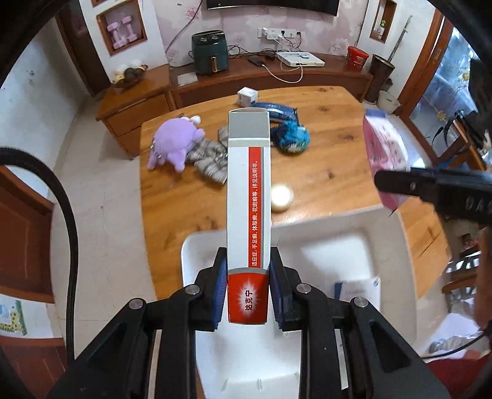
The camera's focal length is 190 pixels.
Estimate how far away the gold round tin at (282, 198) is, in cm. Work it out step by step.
True span ≈ 4.5 cm
Endpoints: (282, 184), (282, 212)
Apparent span = 212 − 184 = 28 px
Distance = focal length × true span / apparent span = 190 × 4.5 / 28 = 30.5 cm
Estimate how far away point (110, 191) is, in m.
1.028
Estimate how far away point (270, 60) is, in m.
1.043
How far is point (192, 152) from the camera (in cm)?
32.4
